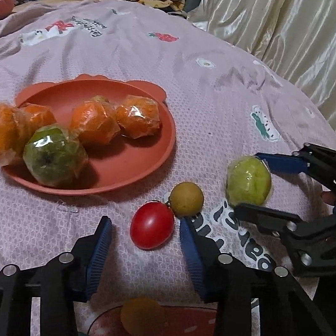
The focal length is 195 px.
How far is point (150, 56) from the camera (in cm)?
26.3
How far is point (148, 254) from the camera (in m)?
0.12
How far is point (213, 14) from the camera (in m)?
0.99
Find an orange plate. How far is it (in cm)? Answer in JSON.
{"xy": [113, 187], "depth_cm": 12.6}
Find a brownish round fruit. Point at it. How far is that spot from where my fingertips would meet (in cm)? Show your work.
Where the fingertips would meet: pixel (144, 226), depth ≈ 13.1 cm
Brownish round fruit: pixel (186, 199), depth ≈ 13.4 cm
Forward = object depth − fingertip depth = 13.4 − 13.1 = 0.3 cm
Right of the fingertips ≈ 3.0 cm
Down from the fingertips ≈ -1.8 cm
Total distance = √(forward² + right² + down²) = √(0.3² + 3.0² + (-1.8)²) = 3.5 cm
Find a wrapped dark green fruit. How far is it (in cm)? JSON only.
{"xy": [54, 156], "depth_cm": 11.0}
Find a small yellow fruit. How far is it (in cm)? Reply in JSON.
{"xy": [141, 318], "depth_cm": 8.9}
